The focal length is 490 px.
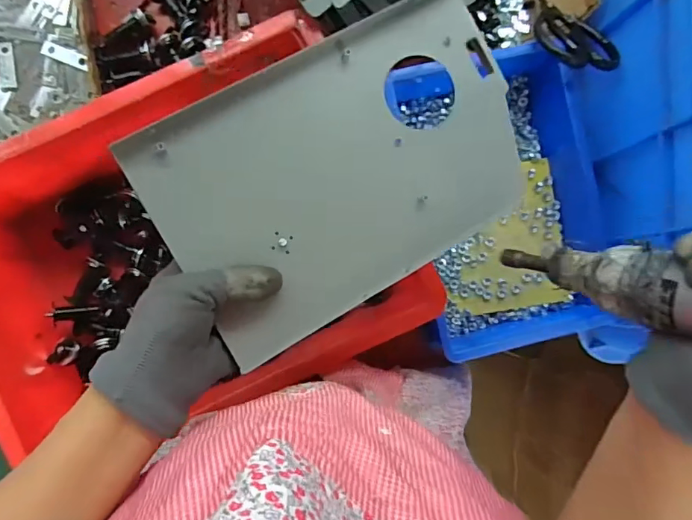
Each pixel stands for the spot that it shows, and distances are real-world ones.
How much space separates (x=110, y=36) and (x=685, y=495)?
2.141ft

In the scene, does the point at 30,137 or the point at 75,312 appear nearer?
the point at 30,137

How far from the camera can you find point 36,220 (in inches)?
21.60

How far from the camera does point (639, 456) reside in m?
0.282

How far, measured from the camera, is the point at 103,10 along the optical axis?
1.844ft

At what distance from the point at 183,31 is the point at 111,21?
0.097 metres

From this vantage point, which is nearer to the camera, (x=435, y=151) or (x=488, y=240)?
(x=435, y=151)

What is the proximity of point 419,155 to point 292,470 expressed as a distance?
9.69 inches

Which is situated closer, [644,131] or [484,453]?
[644,131]

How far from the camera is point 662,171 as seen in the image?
467 mm

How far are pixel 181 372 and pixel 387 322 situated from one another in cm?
20.4

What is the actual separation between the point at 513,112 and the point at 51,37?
1.737 ft

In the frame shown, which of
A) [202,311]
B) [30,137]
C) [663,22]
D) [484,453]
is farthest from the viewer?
[484,453]

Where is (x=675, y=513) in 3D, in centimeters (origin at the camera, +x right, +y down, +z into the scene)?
(18.3, 14.1, 28.1)

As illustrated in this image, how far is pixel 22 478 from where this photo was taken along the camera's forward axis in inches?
10.41

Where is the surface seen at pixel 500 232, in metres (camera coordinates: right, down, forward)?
(0.174, -0.030, 0.565)

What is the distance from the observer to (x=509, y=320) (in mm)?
570

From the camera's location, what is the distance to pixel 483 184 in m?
0.359

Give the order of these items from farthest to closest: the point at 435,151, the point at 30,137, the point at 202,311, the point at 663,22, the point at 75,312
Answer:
the point at 75,312, the point at 663,22, the point at 30,137, the point at 435,151, the point at 202,311

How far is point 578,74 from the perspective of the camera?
56.9cm

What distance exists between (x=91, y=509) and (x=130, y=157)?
210 millimetres

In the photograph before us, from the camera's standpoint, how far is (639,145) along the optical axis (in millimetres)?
485

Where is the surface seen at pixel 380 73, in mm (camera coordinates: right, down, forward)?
(24, -132, 352)
